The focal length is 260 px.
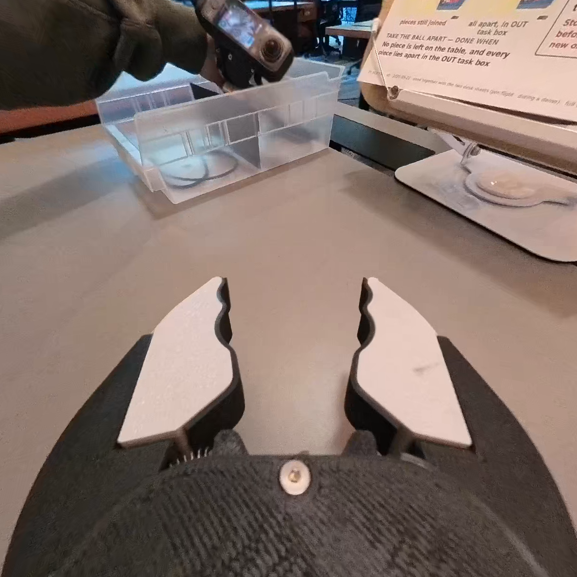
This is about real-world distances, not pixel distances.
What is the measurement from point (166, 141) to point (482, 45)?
296 millimetres

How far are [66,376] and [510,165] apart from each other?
1.763 ft

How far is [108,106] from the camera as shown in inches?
15.58

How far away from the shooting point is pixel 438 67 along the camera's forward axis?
22.7cm

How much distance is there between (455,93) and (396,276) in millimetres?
157

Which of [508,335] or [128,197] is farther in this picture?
[128,197]

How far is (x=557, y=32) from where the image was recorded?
17.7cm

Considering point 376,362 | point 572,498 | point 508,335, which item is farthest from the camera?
point 508,335

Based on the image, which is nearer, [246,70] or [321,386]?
[321,386]

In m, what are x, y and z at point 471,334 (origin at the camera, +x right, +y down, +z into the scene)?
(0.139, 0.035, 0.193)

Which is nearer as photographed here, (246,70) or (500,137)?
(500,137)

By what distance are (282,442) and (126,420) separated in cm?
11.4

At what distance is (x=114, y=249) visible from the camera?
0.286 metres

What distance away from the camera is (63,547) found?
0.145 ft

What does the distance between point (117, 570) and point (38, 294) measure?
0.294 metres

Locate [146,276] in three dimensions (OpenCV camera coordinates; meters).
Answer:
(-0.136, -0.011, 0.256)

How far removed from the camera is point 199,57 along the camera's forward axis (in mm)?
349

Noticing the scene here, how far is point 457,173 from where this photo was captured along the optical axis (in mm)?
350

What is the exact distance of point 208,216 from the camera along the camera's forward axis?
1.046 feet

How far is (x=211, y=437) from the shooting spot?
0.226ft

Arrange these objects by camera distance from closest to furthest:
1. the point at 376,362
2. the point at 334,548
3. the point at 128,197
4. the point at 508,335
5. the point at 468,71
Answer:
the point at 334,548 < the point at 376,362 < the point at 508,335 < the point at 468,71 < the point at 128,197

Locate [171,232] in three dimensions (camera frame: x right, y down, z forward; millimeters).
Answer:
(-132, -63, 301)

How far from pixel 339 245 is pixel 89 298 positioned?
24.0 centimetres
